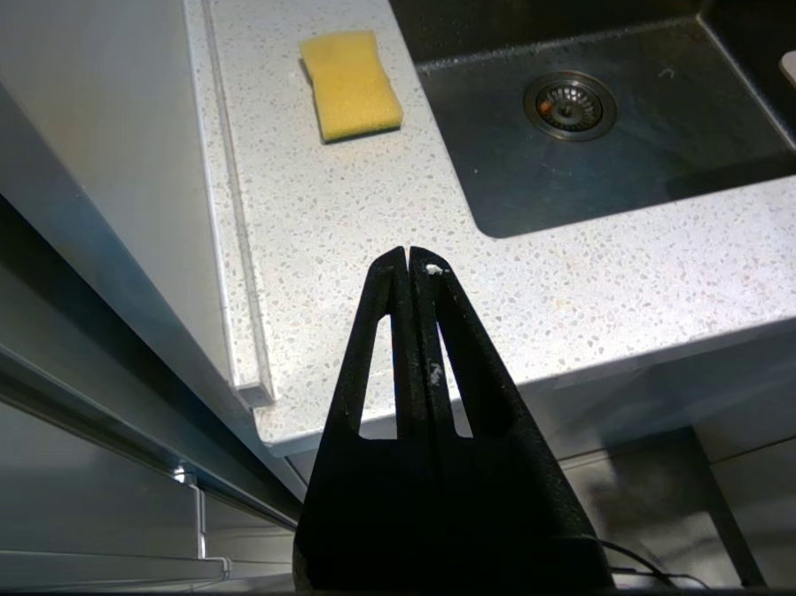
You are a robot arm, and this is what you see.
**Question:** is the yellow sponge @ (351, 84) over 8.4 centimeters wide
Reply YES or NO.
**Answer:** NO

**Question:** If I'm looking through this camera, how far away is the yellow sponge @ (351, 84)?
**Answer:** 42.2 centimeters

